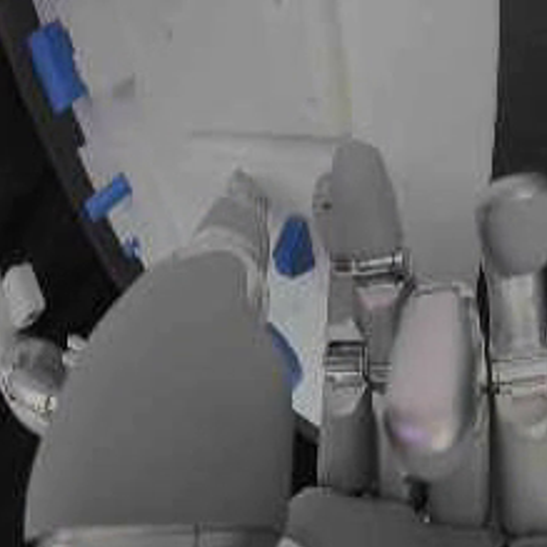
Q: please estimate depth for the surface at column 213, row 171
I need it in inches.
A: Around 7.8 inches.
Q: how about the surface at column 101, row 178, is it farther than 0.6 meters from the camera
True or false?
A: False
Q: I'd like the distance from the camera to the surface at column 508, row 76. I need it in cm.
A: I'd say 8.4 centimeters.
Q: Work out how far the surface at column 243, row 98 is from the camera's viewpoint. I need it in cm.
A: About 15.7 centimeters from the camera.
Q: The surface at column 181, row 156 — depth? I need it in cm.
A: About 21.4 centimeters.
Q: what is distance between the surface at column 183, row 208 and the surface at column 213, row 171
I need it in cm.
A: They're about 5.6 centimeters apart.
